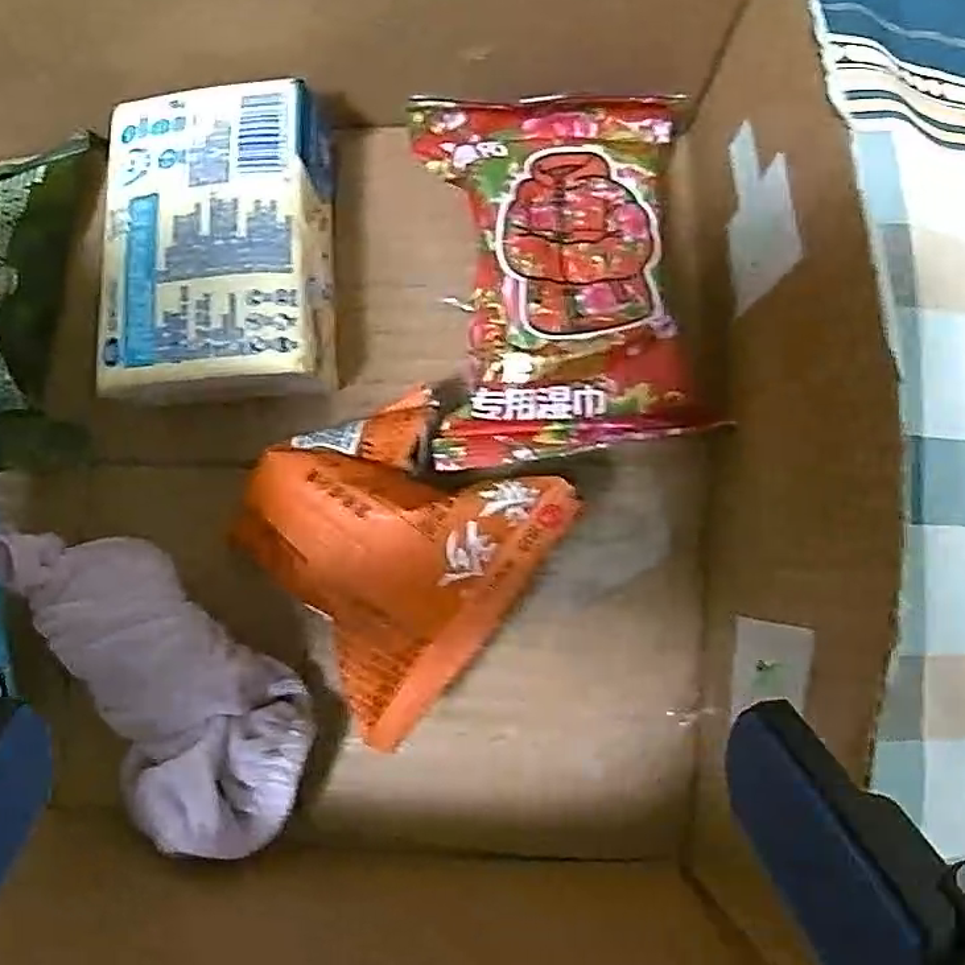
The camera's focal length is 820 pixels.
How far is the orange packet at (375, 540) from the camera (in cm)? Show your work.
Actual size ≈ 7.2 cm
Endpoints: (262, 452), (496, 634)
Size in pixels = sqrt((496 - 262)^2 + (634 - 452)^2) = 296 px
Depth = focal length * actual size / size in pixels = 820 * 7.2 / 296 = 19.9 cm
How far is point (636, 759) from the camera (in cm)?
21.9
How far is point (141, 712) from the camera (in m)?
0.205
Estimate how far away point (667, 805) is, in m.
0.215
